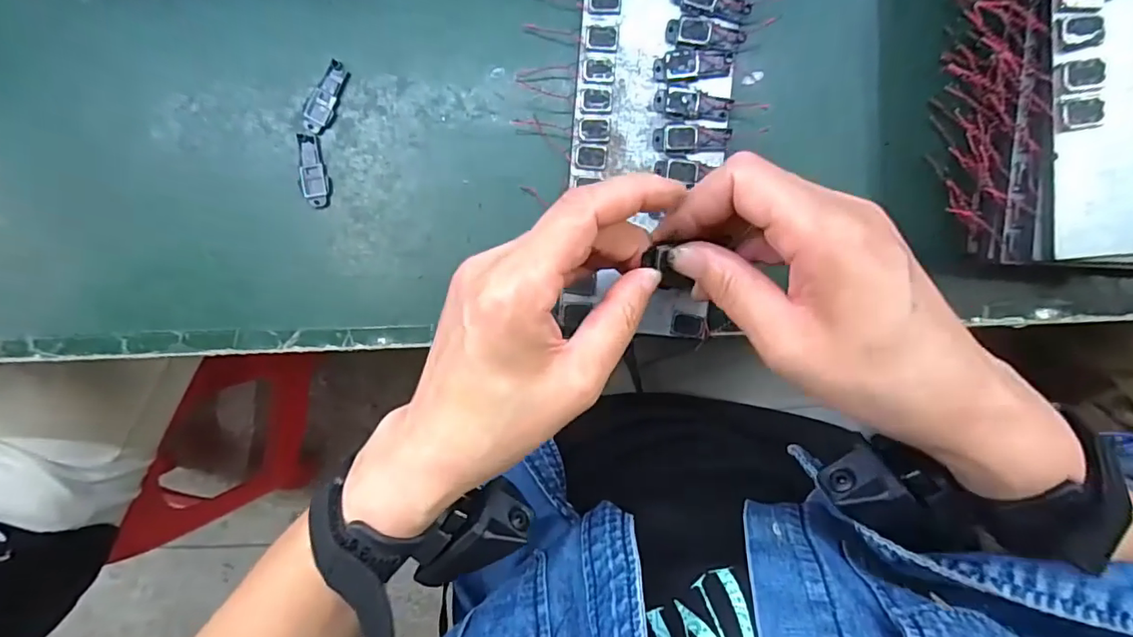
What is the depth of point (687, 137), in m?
0.278
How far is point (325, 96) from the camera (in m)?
0.293
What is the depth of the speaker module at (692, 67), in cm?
27.6
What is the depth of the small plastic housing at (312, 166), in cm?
30.0
